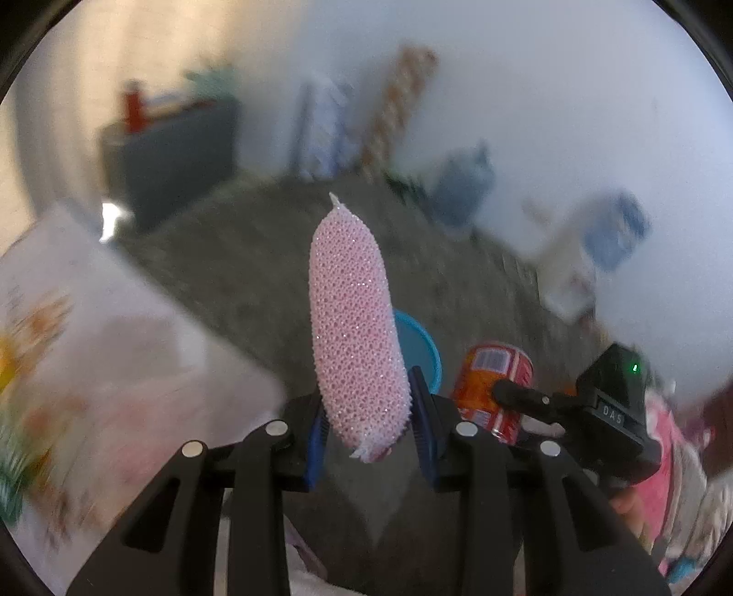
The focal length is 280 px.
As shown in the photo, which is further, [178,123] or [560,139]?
[560,139]

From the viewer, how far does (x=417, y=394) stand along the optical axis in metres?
0.093

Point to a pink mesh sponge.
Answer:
[355,321]

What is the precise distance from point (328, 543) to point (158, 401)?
56.6 cm

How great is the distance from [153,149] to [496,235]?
1656mm

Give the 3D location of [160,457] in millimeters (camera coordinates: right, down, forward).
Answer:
(-163, 118, 155)

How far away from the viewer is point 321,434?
0.087 meters

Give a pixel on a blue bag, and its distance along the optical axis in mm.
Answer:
(463, 188), 1152 mm

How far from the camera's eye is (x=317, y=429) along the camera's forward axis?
0.083 m

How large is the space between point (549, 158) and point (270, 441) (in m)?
1.523

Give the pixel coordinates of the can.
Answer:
[493,390]

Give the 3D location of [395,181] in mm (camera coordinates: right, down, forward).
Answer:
(160, -683, 1400)

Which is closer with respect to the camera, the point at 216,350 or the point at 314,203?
the point at 216,350

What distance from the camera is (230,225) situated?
3.008 feet

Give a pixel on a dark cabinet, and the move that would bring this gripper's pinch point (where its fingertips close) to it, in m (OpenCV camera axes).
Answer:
[177,161], offset (-0.672, -0.558, 0.600)

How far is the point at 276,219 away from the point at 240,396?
3.035 ft

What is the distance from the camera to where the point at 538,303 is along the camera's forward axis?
1250mm

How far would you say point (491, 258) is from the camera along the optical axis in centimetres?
131.3

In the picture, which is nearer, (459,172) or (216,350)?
(216,350)

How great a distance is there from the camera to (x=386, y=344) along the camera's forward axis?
0.306 feet

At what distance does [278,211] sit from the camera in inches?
40.70
